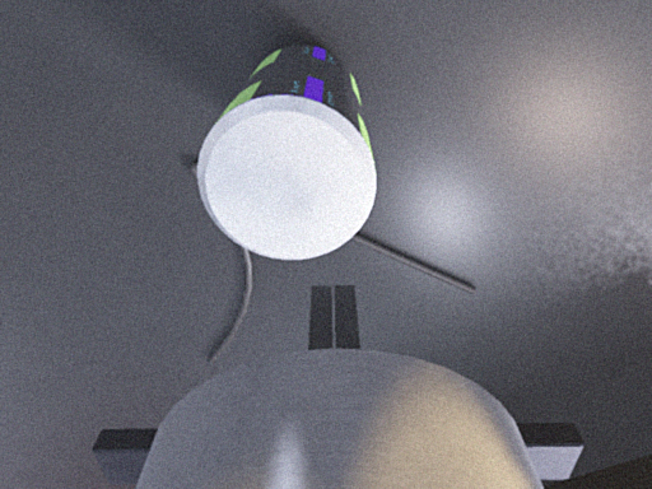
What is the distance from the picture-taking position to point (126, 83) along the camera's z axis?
252mm

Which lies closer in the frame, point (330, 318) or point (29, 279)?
point (330, 318)

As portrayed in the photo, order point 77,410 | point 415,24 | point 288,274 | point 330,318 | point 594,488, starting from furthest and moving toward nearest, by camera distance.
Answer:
point 594,488 > point 77,410 > point 288,274 > point 415,24 > point 330,318

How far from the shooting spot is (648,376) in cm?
38.6

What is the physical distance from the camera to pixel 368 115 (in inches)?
10.27

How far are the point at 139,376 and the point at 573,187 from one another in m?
0.390

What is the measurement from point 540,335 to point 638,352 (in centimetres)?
9.2

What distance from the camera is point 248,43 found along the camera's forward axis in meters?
0.240

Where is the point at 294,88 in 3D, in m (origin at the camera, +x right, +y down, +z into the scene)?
(-0.011, -0.055, 0.149)

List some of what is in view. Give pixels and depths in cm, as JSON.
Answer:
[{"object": "can", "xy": [290, 158], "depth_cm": 14.8}]

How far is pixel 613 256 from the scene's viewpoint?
31.5cm

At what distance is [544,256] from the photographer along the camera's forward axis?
12.45 inches

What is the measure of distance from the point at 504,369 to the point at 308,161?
1.054 ft

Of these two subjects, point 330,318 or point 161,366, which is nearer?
point 330,318

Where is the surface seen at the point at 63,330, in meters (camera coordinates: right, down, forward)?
(-0.224, 0.073, 0.362)

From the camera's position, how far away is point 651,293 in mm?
334

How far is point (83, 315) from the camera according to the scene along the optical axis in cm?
35.3

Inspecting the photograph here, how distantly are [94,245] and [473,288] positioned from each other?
28.6 cm
